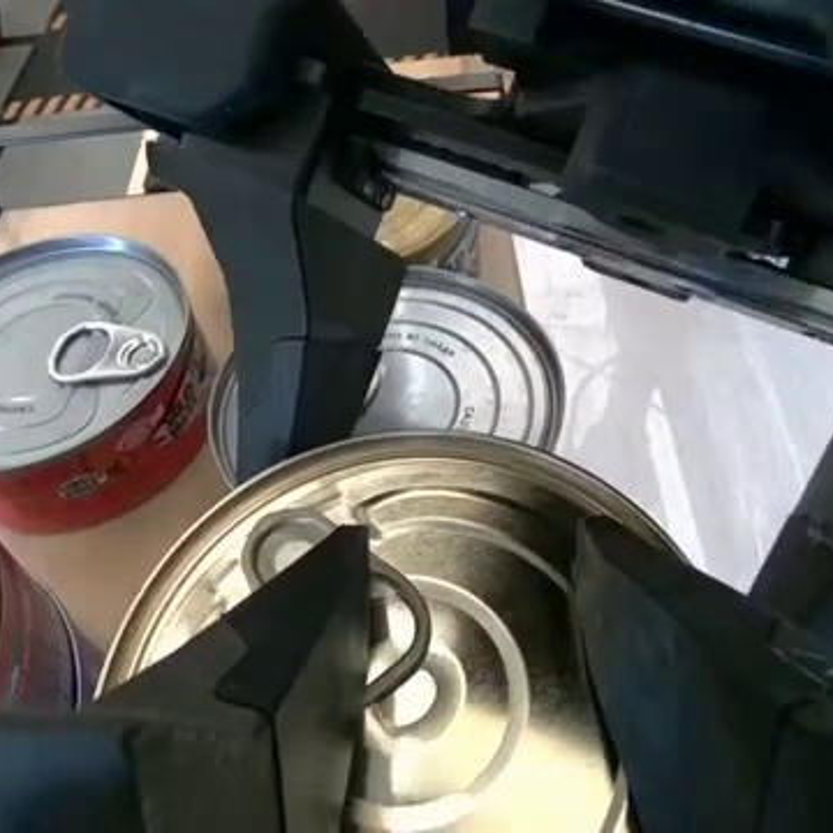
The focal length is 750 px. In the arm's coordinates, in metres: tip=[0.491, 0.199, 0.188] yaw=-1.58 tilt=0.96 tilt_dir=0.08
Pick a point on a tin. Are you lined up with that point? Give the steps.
Tin: pixel (484, 760)
Going straight down, the gripper lands at: (476, 561)
Error right in the picture ≈ 0.000 m
Error up in the picture ≈ -0.027 m
Picture right, in the arm's axes = (cos(yaw), sin(yaw)) = (cos(-1.58), sin(-1.58)) = (-0.009, -1.000)
Picture up, in the arm's axes = (-sin(yaw), cos(yaw)) = (1.000, -0.009)
Move = error right × picture right + error up × picture up = 0.000 × (-0.009, -1.000) + (-0.027) × (1.000, -0.009) = (-0.027, 0.000) m
Target = tip + move = (0.491, 0.199) + (-0.027, 0.000) = (0.464, 0.199) m
Length of the move = √((-0.027)² + 0.000²) = 0.027 m
Lined up (within 0.02 m)? 0.027 ≥ 0.02, so no
